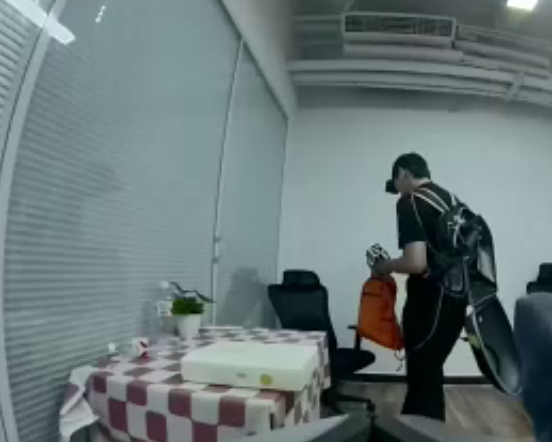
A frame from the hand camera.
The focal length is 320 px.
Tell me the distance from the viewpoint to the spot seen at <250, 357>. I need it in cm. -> 83
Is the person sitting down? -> No, they are standing.
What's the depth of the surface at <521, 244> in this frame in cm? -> 240
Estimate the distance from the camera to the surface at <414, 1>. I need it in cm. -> 244
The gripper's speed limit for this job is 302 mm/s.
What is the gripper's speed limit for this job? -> 302 mm/s
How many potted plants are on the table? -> There is one potted plant on the table.
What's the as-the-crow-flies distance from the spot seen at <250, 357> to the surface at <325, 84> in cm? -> 272
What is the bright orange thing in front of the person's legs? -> It is an orange bag.
